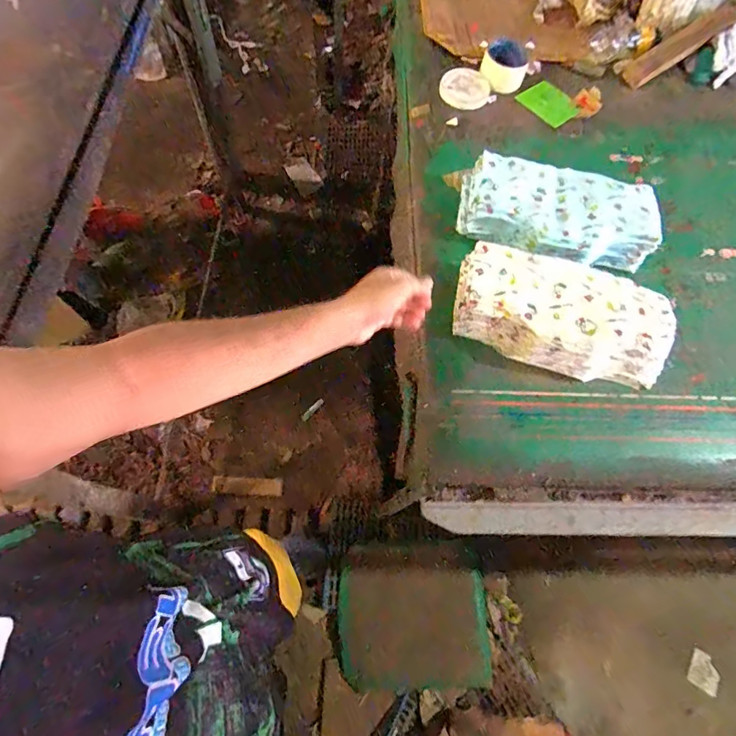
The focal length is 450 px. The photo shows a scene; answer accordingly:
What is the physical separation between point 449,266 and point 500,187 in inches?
5.46

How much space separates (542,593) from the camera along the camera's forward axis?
1.318 m

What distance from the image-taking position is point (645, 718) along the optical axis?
1.246 meters

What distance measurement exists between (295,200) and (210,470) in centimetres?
112.2

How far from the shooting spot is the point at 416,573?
134.9 centimetres

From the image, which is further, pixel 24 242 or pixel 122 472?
pixel 122 472

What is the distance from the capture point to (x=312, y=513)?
139.6 cm

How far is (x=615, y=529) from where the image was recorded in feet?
1.942

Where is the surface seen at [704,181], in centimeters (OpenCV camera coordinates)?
(60.3, -33.4, 81.0)

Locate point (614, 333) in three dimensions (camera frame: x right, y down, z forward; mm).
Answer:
(329, -46, 604)

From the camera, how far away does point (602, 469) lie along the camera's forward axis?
0.610 meters

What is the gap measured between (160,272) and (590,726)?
197.6 cm

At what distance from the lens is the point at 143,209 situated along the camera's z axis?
1.781m

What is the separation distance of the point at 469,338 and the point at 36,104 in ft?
2.783

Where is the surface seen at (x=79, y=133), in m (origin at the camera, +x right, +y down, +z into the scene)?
(-0.476, -0.387, 0.746)

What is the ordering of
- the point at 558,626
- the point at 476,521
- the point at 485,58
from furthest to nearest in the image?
the point at 558,626, the point at 485,58, the point at 476,521

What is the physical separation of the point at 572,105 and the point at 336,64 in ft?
5.975

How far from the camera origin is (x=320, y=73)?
7.528 feet

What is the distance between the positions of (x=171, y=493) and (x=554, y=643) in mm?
1188

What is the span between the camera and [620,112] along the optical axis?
2.799 feet

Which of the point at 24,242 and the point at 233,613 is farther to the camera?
the point at 24,242

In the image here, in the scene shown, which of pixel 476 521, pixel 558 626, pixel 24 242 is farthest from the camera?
pixel 558 626

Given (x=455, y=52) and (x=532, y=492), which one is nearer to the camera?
(x=532, y=492)
